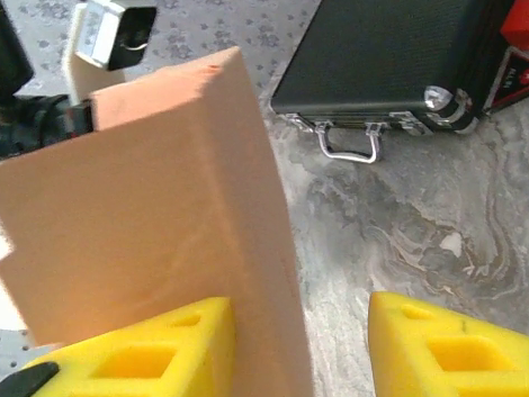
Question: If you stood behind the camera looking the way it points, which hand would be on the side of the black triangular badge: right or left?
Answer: right

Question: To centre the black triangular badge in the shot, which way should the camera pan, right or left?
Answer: right

